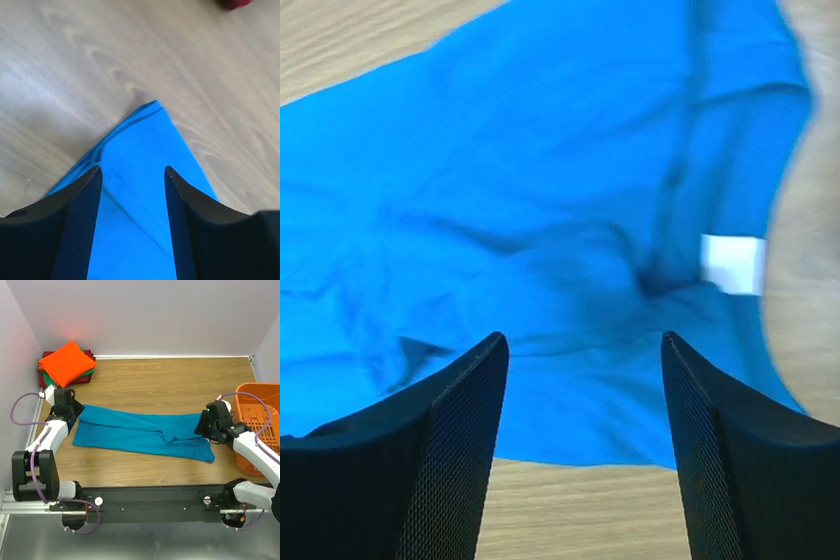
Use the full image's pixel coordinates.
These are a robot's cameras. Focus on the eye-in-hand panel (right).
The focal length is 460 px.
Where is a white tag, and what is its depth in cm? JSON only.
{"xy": [734, 264], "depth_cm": 19.8}
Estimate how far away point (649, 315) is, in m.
0.201
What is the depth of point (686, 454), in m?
0.107
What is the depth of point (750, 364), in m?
0.205
